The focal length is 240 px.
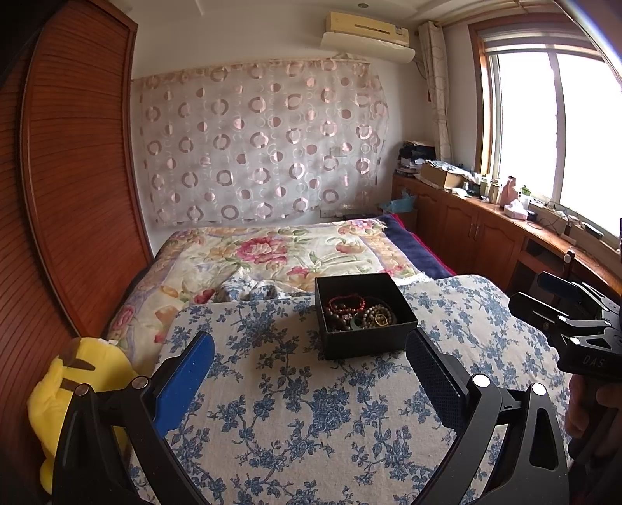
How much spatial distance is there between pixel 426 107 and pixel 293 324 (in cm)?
257.1

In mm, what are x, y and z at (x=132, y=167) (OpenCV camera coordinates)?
(-945, -515, 934)

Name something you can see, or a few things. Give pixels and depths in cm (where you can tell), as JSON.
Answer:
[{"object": "yellow plush toy", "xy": [50, 404]}, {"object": "small square black cardboard box", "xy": [365, 316], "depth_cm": 35.3}, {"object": "reddish wooden wardrobe", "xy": [77, 174]}, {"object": "blue-flowered white cloth", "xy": [303, 403], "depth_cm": 25.6}, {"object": "red beaded bracelet", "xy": [346, 301]}]

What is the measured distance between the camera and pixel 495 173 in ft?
4.915

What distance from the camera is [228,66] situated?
4.665 feet

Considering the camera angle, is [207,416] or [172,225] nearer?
[207,416]

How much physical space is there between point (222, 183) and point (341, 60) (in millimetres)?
1595

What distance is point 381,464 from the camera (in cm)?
17.9

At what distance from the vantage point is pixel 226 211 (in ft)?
6.774

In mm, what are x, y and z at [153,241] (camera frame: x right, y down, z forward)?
(-1561, -224, 2002)

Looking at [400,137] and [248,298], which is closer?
[248,298]

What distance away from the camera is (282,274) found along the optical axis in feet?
3.381

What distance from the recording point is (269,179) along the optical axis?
79.39 inches

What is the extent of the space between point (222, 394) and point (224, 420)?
0.041 metres

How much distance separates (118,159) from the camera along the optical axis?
794 millimetres

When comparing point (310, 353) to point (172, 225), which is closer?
point (310, 353)

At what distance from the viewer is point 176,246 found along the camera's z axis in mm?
1203

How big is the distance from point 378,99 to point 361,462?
8.068 feet
